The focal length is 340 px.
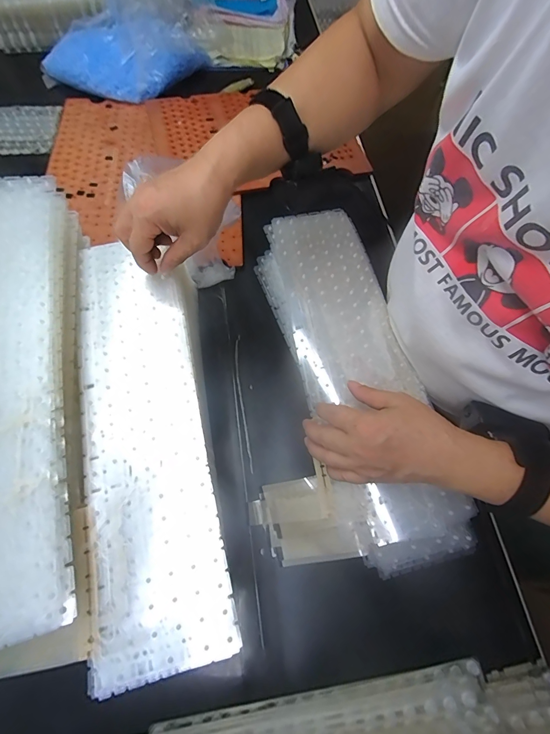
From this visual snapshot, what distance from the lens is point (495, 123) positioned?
0.214 m

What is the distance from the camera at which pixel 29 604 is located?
0.235m

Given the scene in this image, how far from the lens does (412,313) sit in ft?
1.122

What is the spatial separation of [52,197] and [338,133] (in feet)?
1.061

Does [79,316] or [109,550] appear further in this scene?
[79,316]

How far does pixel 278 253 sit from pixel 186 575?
38.5 cm

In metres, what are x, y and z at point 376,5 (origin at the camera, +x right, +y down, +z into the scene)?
(0.080, -0.284, 0.272)

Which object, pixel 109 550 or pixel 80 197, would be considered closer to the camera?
pixel 109 550

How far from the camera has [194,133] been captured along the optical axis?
66.8cm

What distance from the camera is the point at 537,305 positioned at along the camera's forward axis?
0.231m

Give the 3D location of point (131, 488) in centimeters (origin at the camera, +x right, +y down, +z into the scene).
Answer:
(-12.9, 10.9, 31.0)

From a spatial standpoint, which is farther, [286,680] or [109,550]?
[286,680]

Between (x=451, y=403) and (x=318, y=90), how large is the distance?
1.145ft

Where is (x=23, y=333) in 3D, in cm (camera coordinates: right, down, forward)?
(-22.8, -3.1, 31.2)

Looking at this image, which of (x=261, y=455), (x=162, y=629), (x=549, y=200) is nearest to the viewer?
(x=549, y=200)

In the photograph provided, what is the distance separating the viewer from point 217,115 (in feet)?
2.273

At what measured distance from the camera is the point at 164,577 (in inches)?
11.13

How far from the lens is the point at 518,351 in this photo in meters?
0.278

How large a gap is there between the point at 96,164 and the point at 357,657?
85.9 centimetres

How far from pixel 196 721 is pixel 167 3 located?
44.68 inches

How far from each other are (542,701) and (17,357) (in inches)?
23.82

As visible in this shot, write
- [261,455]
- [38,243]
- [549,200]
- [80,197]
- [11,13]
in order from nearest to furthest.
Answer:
1. [549,200]
2. [38,243]
3. [261,455]
4. [80,197]
5. [11,13]

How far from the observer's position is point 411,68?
327mm
